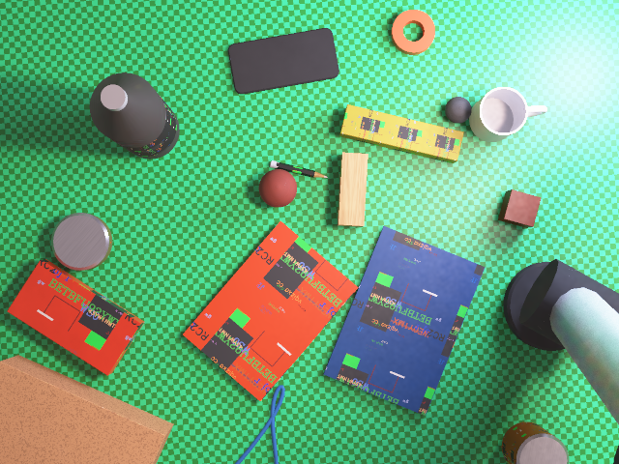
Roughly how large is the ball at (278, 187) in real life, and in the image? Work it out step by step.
Physical size ≈ 5.5 cm
Edge pixels: (278, 169), (278, 207)
Apparent size = 207 − 169 = 38 px
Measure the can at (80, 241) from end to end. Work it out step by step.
Physical size ≈ 8.7 cm
Edge pixels: (51, 241), (111, 241)
Apparent size = 111 − 51 = 60 px
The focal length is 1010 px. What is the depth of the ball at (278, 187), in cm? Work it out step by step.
Depth = focal length × physical size / apparent size = 1010 × 5.5 / 38 = 146.2 cm
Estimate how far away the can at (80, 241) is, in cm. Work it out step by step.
Depth = focal length × physical size / apparent size = 1010 × 8.7 / 60 = 146.4 cm
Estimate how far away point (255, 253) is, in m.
1.502
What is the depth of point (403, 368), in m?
1.506
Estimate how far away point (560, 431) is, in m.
1.517
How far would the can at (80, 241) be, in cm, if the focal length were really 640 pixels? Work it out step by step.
Depth = focal length × physical size / apparent size = 640 × 8.7 / 60 = 92.8 cm
